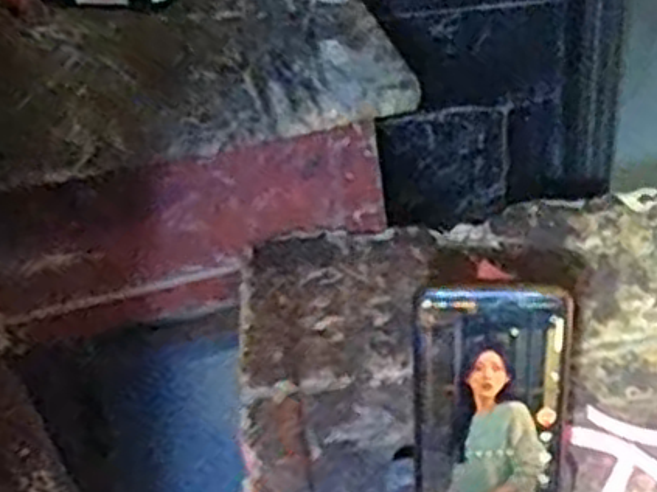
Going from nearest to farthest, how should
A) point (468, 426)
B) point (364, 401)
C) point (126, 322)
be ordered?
point (468, 426) → point (364, 401) → point (126, 322)

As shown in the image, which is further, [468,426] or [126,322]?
[126,322]

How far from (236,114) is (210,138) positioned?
0.086 feet

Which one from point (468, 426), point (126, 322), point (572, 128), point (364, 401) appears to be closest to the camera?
point (468, 426)

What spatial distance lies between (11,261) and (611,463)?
18.24 inches

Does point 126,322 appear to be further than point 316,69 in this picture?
Yes

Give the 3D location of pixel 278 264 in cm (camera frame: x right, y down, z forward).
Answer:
(-3.4, 1.4, 78.4)

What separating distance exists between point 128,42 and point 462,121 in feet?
1.876

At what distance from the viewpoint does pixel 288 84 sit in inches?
29.55

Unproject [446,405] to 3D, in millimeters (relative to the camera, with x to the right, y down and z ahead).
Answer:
(60, 83, 507)

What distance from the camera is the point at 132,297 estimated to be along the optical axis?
0.844 meters

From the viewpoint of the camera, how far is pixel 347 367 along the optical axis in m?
0.706

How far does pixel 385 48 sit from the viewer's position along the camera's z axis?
77.6 cm

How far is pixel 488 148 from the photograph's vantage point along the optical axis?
131.0cm

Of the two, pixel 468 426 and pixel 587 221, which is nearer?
pixel 468 426

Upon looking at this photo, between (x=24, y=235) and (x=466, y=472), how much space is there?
412 mm

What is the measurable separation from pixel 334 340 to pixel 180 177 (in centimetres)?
18.0

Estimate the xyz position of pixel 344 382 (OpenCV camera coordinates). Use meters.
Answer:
(0.012, 0.094, 0.697)

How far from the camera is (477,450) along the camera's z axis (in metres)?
0.515

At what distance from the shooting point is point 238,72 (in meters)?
0.771

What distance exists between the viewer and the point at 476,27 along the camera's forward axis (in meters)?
1.217

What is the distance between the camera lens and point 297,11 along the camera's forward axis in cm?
83.2

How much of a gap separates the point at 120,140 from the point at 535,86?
0.690m
